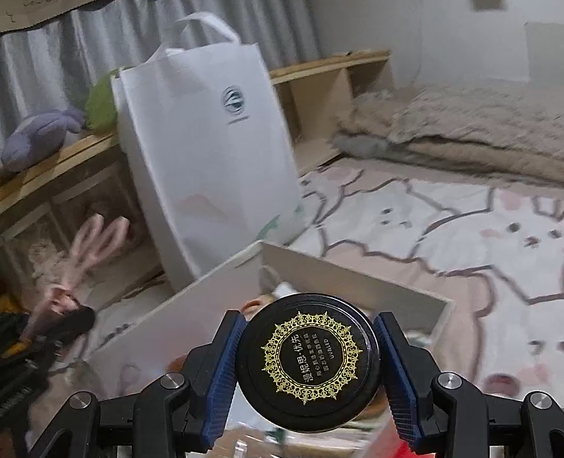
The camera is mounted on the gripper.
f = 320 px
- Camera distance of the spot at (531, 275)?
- It's about 0.374 meters away.
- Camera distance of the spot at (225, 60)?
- It's about 0.410 meters away.
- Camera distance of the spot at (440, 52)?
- It's about 0.978 meters away.
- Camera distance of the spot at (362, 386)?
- It's about 0.086 meters away.
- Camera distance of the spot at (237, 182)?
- It's about 0.475 meters away.
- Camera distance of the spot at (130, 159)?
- It's about 0.422 meters away.
